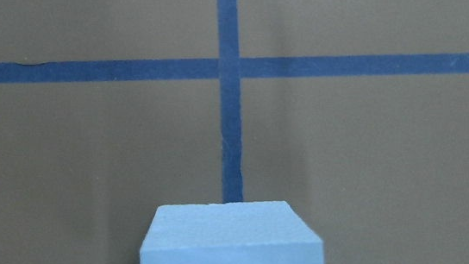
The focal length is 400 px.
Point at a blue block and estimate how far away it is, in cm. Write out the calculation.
Pixel: (241, 242)
Edges: (143, 241), (322, 241)
Apparent size = 322 - 143 = 179 px
Physical size ≈ 6.0 cm
Depth = focal length * physical size / apparent size = 400 * 6.0 / 179 = 13.4 cm
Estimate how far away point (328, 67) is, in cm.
19.5
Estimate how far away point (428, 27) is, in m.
0.198
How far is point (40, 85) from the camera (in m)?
0.192
